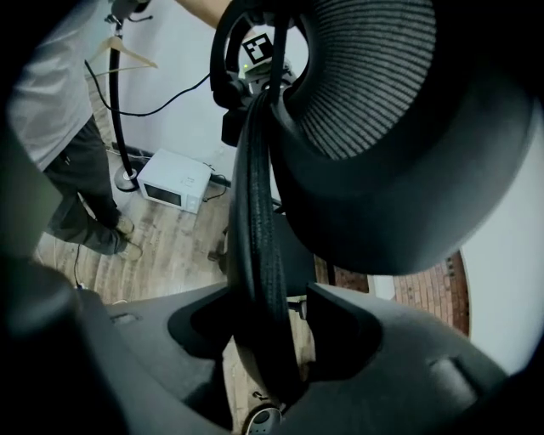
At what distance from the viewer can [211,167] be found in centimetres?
103.9

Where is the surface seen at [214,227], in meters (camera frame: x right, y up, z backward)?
(-0.501, -0.093, -1.053)

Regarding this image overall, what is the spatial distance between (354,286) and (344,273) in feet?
0.71

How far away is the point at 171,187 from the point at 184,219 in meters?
0.31

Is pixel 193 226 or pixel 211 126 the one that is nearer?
pixel 211 126

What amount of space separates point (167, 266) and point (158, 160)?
2.534ft

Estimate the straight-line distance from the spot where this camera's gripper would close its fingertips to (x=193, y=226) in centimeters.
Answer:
105.8

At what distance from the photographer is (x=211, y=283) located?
85.5 centimetres

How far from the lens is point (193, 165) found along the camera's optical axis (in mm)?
859

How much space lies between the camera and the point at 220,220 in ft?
3.63

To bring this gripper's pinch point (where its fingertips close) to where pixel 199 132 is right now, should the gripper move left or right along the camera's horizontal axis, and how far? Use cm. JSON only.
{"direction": "left", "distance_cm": 52.3}

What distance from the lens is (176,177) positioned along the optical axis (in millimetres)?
751

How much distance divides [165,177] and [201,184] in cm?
26.4

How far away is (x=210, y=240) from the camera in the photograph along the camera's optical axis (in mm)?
986

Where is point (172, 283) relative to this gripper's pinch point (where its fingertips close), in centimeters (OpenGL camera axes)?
(-68.8, -41.3, -59.7)

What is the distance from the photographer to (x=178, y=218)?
35.44 inches

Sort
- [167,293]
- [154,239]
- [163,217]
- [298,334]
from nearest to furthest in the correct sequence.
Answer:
[167,293], [154,239], [163,217], [298,334]

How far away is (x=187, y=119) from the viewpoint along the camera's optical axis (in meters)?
0.66

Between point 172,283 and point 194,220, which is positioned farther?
point 194,220

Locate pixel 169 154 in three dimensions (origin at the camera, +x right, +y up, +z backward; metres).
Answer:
(-0.797, 0.483, -0.779)

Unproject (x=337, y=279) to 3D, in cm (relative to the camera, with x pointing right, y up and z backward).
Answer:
(84.9, -83.8, -149.6)

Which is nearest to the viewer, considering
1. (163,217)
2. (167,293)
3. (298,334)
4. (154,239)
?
(167,293)

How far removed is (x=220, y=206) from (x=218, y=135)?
0.62m

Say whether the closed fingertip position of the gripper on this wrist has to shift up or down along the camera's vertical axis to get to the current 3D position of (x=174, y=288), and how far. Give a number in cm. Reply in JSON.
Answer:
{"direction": "down", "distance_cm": 44.7}

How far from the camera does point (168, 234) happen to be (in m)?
0.81

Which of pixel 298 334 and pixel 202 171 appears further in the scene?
pixel 298 334

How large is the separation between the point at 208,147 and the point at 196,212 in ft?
1.76
